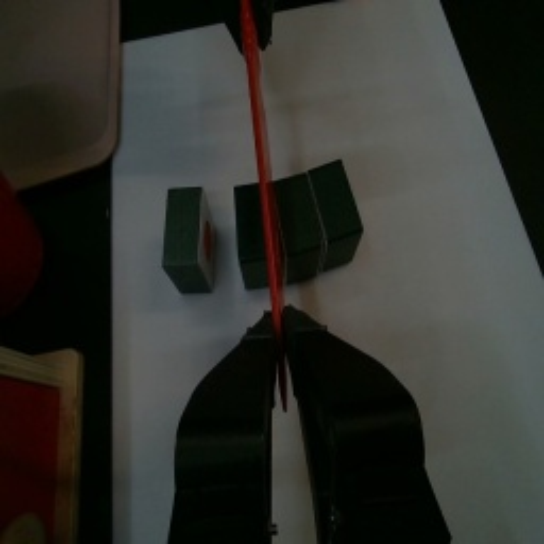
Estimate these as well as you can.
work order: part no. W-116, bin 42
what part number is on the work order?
the part number is W-116.

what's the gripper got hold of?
a thin red blade-like piece

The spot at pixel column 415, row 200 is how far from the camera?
226 millimetres.

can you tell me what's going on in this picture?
a black gripper is working over a white sheet with a row of dark green blocks on it, in a dimly lit scene with a tray and some red items off to the left.

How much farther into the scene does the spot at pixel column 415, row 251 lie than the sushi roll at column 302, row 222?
31 millimetres.

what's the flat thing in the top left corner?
a greyish tray with rounded corners

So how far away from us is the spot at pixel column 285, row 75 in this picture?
259 millimetres.

